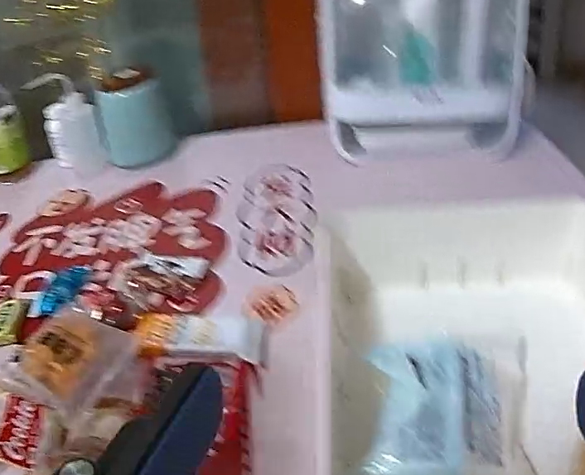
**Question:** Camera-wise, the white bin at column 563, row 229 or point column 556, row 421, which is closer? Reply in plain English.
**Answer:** Comparing the white bin at column 563, row 229 with point column 556, row 421, the nearer to the camera is point column 556, row 421.

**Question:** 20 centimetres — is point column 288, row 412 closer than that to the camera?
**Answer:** No

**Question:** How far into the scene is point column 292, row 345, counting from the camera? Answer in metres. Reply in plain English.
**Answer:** The camera sees point column 292, row 345 at a depth of 0.441 metres.

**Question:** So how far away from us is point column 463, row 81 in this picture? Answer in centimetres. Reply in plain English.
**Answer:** Relative to the camera, point column 463, row 81 sits at a depth of 58.6 centimetres.

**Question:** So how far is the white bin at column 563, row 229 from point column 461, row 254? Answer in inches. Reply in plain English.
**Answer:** The 3D distance between the white bin at column 563, row 229 and point column 461, row 254 comes to 4.0 inches.

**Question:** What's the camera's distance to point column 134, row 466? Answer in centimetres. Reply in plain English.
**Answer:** From the viewpoint of this photo, point column 134, row 466 is 8.3 centimetres away.

